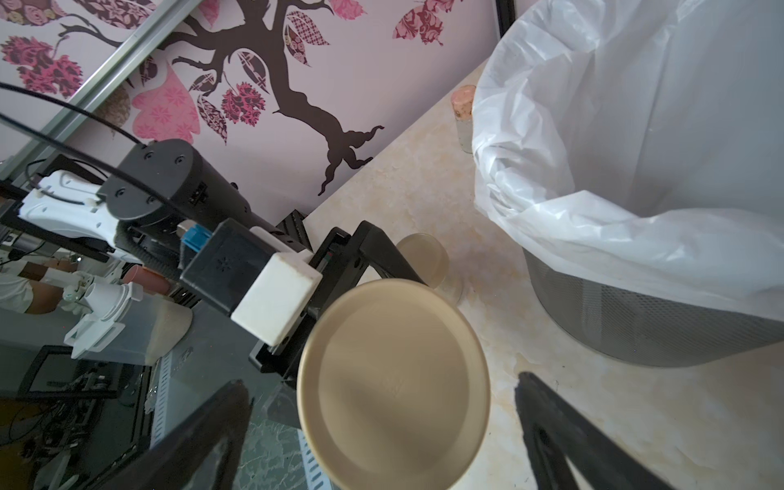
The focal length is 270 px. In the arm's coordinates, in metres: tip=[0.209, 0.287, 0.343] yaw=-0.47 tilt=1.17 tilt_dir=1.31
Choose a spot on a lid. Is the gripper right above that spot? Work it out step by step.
Lid: pixel (394, 382)
Where the gripper would land: (409, 403)
Gap right in the image ≈ -0.005 m
Gap up in the image ≈ 0.007 m
Image right, in the arm's axes = (cos(yaw), sin(yaw)) = (cos(-0.47), sin(-0.47)) = (0.892, -0.453)
Image up, in the arm's axes = (-sin(yaw), cos(yaw)) = (0.453, 0.892)
Move = gap right × image right + gap up × image up = -0.005 × (0.892, -0.453) + 0.007 × (0.453, 0.892) = (-0.001, 0.009) m
New position = tip + move = (0.209, 0.287) + (-0.001, 0.009) = (0.208, 0.296) m
Length of the move = √((-0.001)² + 0.009²) = 0.009 m
Lined up (within 0.02 m)? 0.009 < 0.02, so yes
